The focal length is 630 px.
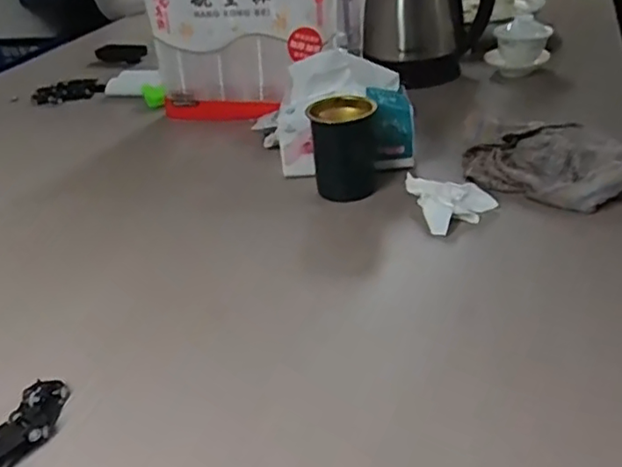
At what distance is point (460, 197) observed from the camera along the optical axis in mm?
676

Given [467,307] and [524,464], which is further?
[524,464]

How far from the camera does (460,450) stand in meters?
0.917

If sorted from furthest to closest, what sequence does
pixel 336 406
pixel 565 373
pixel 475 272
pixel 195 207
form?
pixel 336 406 > pixel 195 207 > pixel 565 373 > pixel 475 272

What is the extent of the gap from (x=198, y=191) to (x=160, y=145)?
142 millimetres

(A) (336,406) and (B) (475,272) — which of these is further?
(A) (336,406)

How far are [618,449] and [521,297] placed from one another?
0.303 m

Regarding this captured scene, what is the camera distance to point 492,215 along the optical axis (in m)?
0.657

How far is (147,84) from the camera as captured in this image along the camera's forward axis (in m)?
1.052

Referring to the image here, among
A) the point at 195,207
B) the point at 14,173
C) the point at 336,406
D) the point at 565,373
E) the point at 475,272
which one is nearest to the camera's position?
the point at 475,272

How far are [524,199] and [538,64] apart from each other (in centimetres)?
37.0

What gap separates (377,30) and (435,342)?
0.563m

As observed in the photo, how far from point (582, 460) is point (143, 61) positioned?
1.056 metres

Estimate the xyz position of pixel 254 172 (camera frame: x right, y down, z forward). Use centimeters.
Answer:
(-7.0, -7.6, 78.7)

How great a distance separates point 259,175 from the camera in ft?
2.575

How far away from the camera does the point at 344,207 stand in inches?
28.47

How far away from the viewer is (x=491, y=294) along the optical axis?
723mm

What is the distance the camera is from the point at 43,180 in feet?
3.558

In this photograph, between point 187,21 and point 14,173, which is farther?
point 14,173

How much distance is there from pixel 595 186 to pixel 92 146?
77.9cm

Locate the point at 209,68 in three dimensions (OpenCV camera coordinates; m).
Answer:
(-0.153, -0.249, 0.953)

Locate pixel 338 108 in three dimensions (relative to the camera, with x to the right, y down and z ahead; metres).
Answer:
(0.031, -0.140, 0.709)

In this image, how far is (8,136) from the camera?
1.119 m
